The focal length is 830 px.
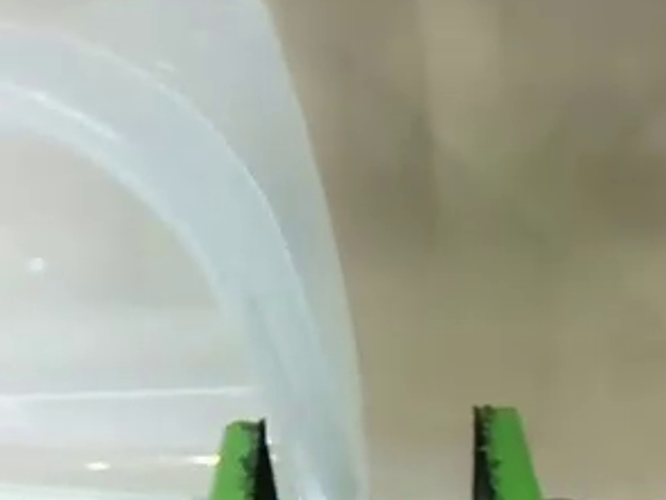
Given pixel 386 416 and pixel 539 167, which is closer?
pixel 539 167

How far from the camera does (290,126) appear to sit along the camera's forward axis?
197 millimetres

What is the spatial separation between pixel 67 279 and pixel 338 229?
0.277 feet

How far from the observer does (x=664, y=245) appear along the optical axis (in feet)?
0.672

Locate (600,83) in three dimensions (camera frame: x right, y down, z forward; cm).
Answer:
(6.1, -3.8, 18.0)

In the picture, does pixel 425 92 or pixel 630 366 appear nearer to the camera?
pixel 425 92

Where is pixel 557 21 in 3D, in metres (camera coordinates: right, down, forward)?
(0.049, -0.050, 0.174)

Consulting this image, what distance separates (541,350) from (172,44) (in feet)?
0.432

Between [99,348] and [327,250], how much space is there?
84 millimetres

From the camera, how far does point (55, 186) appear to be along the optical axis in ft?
0.714

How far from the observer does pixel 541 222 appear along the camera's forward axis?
0.206 metres

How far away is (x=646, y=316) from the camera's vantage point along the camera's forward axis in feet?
0.721

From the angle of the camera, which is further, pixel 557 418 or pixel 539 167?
pixel 557 418

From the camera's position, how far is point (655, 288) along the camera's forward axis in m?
0.213

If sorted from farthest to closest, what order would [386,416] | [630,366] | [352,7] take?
[386,416] → [630,366] → [352,7]

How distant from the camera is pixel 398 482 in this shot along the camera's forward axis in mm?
276

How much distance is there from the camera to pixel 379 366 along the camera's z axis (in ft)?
0.798

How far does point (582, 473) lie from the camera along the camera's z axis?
10.34 inches

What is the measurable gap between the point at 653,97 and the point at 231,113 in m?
0.099

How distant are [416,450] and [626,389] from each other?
72 millimetres

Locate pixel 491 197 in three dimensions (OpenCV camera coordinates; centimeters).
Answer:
(3.9, -1.3, 20.3)

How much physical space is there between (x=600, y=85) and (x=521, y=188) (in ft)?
0.109

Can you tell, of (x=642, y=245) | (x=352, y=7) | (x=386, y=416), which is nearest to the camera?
(x=352, y=7)
